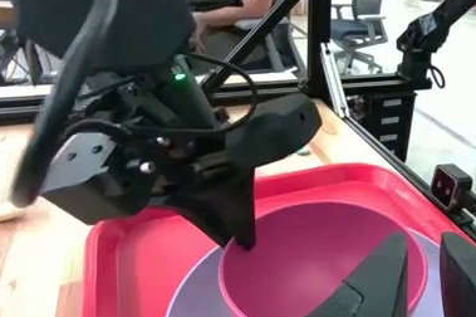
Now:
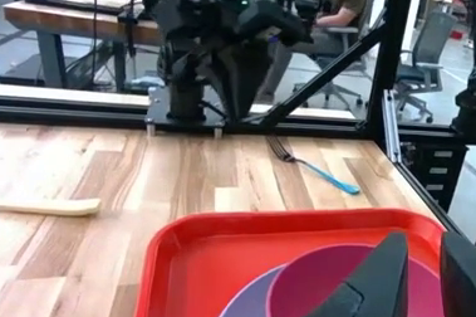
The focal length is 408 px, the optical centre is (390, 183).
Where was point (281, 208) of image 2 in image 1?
hidden
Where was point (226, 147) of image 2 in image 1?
hidden
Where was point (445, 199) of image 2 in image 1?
[400, 148]
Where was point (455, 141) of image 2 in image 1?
[402, 88]
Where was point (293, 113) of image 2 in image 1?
[228, 82]
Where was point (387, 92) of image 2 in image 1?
[324, 46]
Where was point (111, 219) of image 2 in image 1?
[40, 219]
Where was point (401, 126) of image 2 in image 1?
[345, 80]
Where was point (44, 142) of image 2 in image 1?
out of view
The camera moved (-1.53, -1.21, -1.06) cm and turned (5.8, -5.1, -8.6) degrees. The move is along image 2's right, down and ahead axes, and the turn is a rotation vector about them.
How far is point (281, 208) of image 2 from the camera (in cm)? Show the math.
Same point in image 1: hidden, so can't triangulate
Depth by eye: about 57.0 cm
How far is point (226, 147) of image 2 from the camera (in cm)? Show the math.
Same point in image 1: hidden, so can't triangulate
Depth by eye: about 70.4 cm
